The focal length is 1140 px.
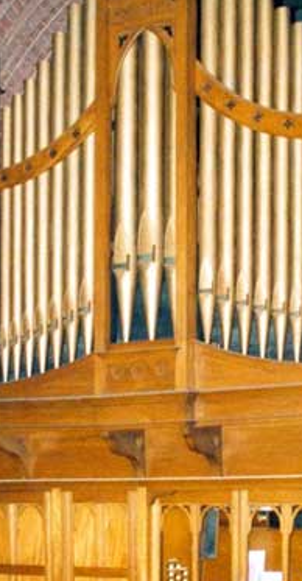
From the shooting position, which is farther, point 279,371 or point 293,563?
point 293,563

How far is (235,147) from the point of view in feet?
21.3

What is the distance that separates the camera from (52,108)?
7.32 meters

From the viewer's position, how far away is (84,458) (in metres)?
7.60

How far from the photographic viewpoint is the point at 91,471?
7610 mm

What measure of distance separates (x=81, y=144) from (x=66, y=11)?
196 cm

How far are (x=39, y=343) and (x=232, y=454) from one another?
1380 millimetres

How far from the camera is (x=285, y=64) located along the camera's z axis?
662 cm

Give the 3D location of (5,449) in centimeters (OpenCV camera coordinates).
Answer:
(-96, 105, 749)

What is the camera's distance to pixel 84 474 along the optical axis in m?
7.65

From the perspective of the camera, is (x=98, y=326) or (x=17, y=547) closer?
(x=98, y=326)

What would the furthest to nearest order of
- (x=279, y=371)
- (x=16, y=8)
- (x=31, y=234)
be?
(x=16, y=8) > (x=31, y=234) > (x=279, y=371)

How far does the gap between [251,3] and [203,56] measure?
42 cm

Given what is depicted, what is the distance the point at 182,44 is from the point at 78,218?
1202 mm

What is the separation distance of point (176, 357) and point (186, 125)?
1.33 m

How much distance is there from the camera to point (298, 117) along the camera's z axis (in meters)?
6.31

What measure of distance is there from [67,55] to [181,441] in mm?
2535

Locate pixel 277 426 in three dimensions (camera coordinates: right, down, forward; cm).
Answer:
(75, 80, 668)

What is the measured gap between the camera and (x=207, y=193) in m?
6.46

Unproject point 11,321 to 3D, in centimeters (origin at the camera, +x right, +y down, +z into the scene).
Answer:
(-88, 20, 719)

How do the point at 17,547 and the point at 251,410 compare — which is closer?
the point at 251,410

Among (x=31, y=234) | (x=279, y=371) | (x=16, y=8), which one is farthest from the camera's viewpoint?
(x=16, y=8)

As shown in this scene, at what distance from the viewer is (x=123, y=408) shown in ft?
21.3
